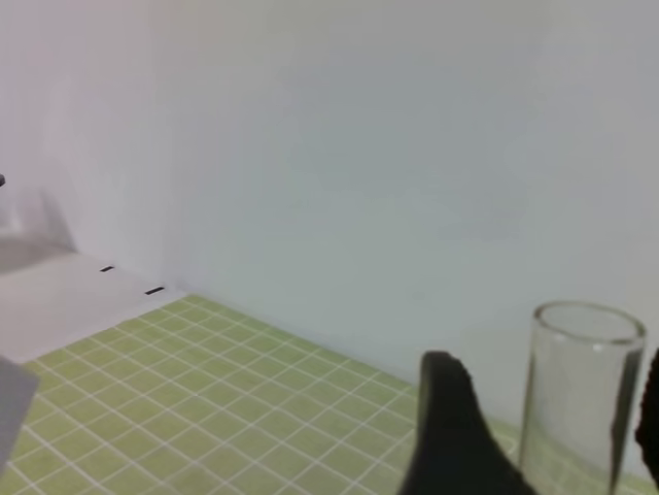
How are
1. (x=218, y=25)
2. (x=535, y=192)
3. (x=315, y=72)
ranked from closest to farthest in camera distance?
(x=535, y=192)
(x=315, y=72)
(x=218, y=25)

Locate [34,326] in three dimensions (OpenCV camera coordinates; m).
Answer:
(-0.416, 0.089, 0.925)

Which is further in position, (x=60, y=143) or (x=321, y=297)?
(x=60, y=143)

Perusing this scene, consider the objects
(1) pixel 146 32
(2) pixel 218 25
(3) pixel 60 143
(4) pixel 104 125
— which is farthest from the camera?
(3) pixel 60 143

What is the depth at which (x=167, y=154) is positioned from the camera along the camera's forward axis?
949mm

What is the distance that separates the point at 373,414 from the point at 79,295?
574mm

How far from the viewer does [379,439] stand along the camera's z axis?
26.00 inches

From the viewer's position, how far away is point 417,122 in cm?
65.6

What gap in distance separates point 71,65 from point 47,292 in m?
0.377

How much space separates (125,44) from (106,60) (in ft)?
0.191

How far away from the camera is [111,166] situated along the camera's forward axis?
105.7cm

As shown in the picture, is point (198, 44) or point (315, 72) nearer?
point (315, 72)

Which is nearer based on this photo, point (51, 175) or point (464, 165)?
point (464, 165)

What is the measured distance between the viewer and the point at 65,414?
707 millimetres

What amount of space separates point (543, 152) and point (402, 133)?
0.153 m

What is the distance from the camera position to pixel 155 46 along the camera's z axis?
2.931ft

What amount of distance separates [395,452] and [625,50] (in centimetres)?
42.4

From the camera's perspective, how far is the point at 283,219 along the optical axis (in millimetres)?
829

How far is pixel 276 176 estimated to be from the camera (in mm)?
814

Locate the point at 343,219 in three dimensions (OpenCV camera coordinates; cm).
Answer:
(3.1, -5.6, 76.1)

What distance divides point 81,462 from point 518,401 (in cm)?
45.6

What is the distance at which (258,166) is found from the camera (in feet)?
2.721

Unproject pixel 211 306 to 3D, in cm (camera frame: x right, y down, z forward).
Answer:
(-16.4, 6.4, 96.6)
